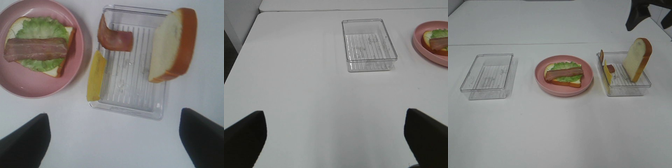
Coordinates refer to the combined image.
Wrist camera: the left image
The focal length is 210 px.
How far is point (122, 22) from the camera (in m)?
0.41
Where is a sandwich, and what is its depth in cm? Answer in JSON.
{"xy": [39, 46], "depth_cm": 37.4}
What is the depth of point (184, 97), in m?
0.38
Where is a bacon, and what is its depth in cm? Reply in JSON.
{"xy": [115, 39], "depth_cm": 37.3}
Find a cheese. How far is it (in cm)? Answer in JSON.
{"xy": [96, 74], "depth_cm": 34.5}
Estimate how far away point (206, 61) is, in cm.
38.7
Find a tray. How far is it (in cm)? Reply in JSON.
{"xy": [129, 108], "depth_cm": 38.6}
